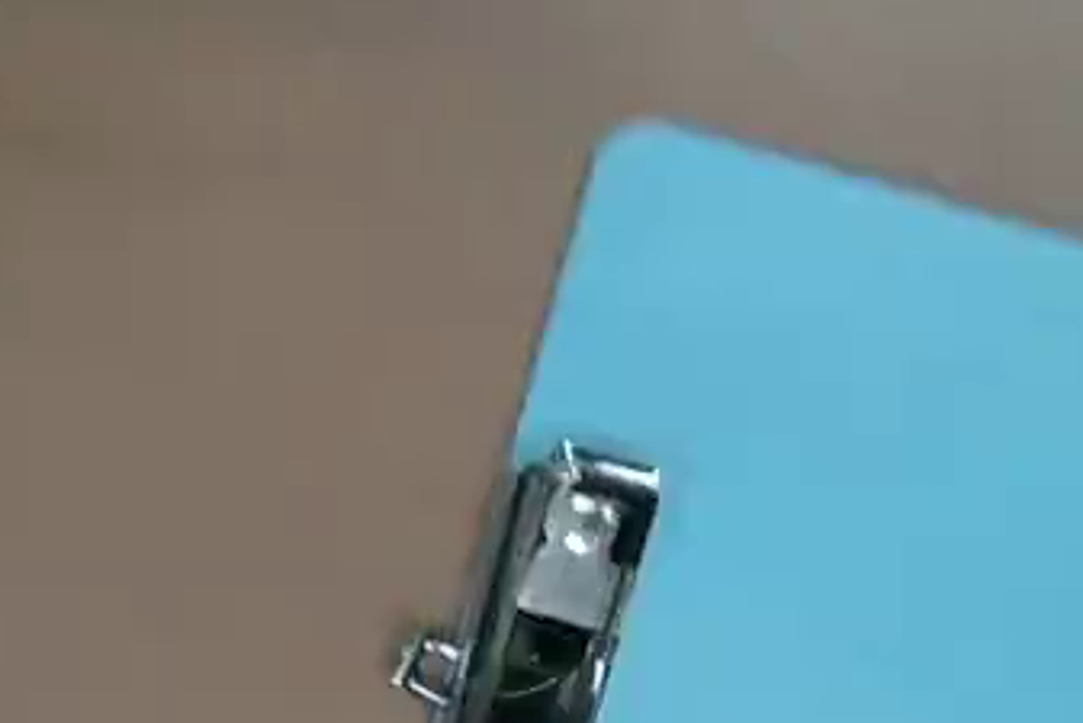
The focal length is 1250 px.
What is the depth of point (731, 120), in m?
0.23
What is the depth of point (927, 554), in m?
0.24
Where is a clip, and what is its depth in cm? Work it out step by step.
Position in the image: (522, 695)
Edge pixels: (407, 659), (595, 713)
Size in the image = √((595 − 407)² + (713 − 659)²) = 196 px
Actual size ≈ 3.8 cm
Depth = focal length × actual size ÷ size in the image = 1250 × 3.8 ÷ 196 = 24.2 cm
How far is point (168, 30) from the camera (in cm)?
22.9
